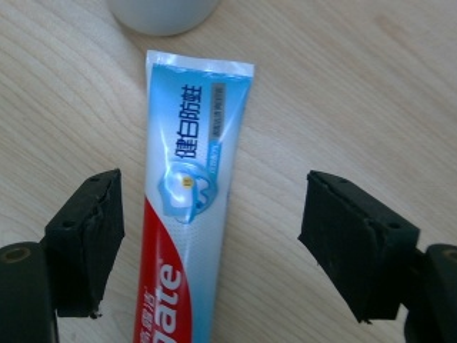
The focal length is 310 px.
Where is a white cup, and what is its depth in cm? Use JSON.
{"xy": [154, 17], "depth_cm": 15.3}
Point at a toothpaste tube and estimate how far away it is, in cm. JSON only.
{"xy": [199, 87], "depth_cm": 16.3}
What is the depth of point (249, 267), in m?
0.173
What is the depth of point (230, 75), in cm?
16.6
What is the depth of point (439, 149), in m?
0.171
